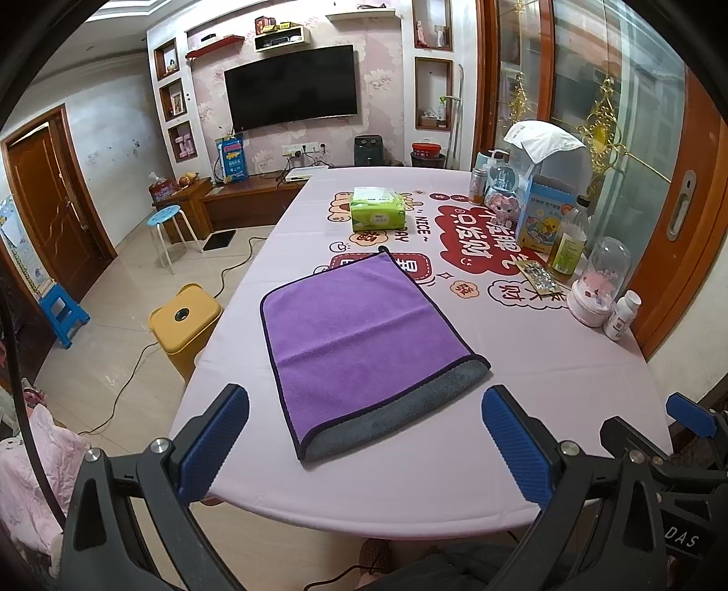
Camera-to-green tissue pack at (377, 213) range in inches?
Around 26 inches.
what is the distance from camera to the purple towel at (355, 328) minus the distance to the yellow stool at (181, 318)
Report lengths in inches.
Looks like -18 inches.
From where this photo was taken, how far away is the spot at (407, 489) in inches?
About 11 inches.
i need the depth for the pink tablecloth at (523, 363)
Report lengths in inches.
The pink tablecloth at (523, 363) sits about 16 inches away.
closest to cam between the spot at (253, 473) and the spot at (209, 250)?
The spot at (253, 473) is the nearer one.
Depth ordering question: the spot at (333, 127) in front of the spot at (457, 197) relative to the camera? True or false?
False.
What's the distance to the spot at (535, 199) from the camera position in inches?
That's 21 inches.
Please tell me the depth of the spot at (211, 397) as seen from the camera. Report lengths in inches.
Depth: 15 inches.
